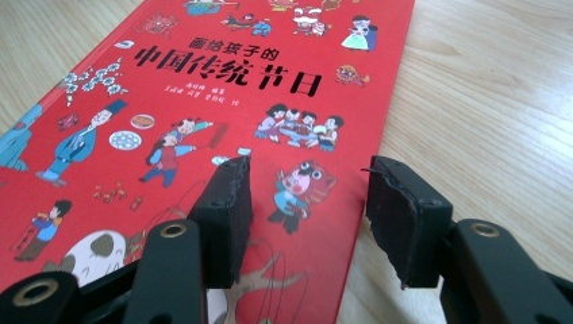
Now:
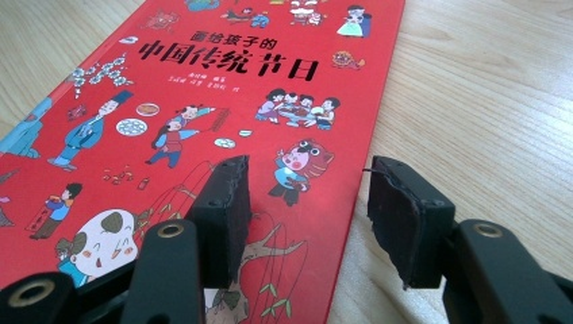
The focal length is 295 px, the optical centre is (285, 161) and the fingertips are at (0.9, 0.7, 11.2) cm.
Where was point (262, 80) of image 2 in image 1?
[263, 94]
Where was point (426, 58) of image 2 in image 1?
[433, 75]
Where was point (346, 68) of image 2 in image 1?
[350, 84]
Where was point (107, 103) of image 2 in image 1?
[100, 112]
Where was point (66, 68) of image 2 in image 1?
[59, 71]
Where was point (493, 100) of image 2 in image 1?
[501, 122]
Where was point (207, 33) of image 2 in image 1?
[206, 39]
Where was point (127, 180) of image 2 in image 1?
[119, 199]
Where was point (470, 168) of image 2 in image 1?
[476, 195]
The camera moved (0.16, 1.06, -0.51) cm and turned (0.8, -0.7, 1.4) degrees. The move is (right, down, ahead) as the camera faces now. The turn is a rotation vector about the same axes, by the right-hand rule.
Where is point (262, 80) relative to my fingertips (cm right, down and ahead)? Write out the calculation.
Match in image 1: (263, 94)
Lens distortion: small
Corrected for the turn = (263, 94) rotated by (-0.8, 0.7, -1.4) degrees = (265, 99)
Shift in y = 99 - 80 = 19 px
Pixels from centre = 99 - 161 = -62 px
Depth = (focal length × move down - pixels from centre × move ahead) / shift = (295 × 1.06 - (-62) × (-0.51)) / 19 = (312.7 - 31.62) / 19 = 281.08 / 19 = 14.8 cm
Right of the camera = (x - centre x) × depth / focal length = (262 - 285) × 14.8 / 295 = -1.2 cm
Down from the camera = (y - centre y) × depth / focal length = (80 - 161) × 14.8 / 295 = -4.1 cm
Offset = (right, down, depth) - fingertips = (-1.2, -4.1, 14.8) - (0.9, 0.7, 11.2) = (-2.1, -4.8, 3.6) cm
Between the fingers? no
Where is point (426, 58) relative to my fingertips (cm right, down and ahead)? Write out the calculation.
Match in image 1: (433, 75)
Lens distortion: small
Corrected for the turn = (433, 75) rotated by (-0.8, 0.7, -1.4) degrees = (435, 75)
Shift in y = 75 - 58 = 17 px
Pixels from centre = 75 - 161 = -86 px
Depth = (focal length × move down - pixels from centre × move ahead) / shift = (295 × 1.06 - (-86) × (-0.51)) / 17 = (312.7 - 43.86) / 17 = 268.84 / 17 = 15.8 cm
Right of the camera = (x - centre x) × depth / focal length = (426 - 285) × 15.8 / 295 = 7.6 cm
Down from the camera = (y - centre y) × depth / focal length = (58 - 161) × 15.8 / 295 = -5.5 cm
Offset = (right, down, depth) - fingertips = (7.6, -5.5, 15.8) - (0.9, 0.7, 11.2) = (6.7, -6.2, 4.6) cm
Between the fingers? no
